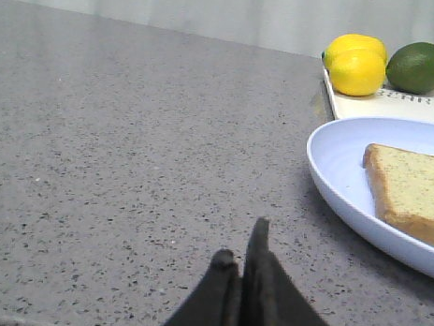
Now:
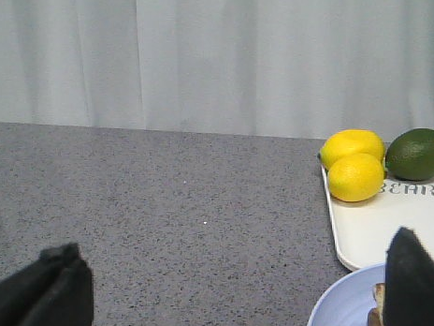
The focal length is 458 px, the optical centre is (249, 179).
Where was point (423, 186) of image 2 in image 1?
[419, 98]
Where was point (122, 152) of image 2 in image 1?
[124, 34]
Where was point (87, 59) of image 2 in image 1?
out of view
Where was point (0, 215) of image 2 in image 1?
out of view
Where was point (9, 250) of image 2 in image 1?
[7, 73]
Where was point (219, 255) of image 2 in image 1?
[219, 108]
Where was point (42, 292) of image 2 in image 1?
on the gripper
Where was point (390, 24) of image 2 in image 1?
out of view
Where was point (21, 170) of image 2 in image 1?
[20, 29]
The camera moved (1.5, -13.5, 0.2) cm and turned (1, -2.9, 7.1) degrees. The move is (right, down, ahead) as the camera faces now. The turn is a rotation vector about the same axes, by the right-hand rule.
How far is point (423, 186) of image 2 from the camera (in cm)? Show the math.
Match in image 1: (419, 98)
Lens distortion: small
With the camera's turn undone = (419, 98) rotated by (-1, 2.9, -7.1) degrees = (434, 83)
Disparity in y = 83 - 186 = -103 px
Pixels from centre = 83 - 179 = -96 px
Depth = (focal length * move down - pixels from centre * move ahead) / disparity = (458 * (-13.5) - (-96) * 0.2) / (-103) = (-6183 - (-19.2)) / (-103) = -6163.8 / (-103) = 59.8 cm
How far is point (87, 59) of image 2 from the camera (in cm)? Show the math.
Match in image 1: out of view, so can't triangulate
Depth: about 71.7 cm
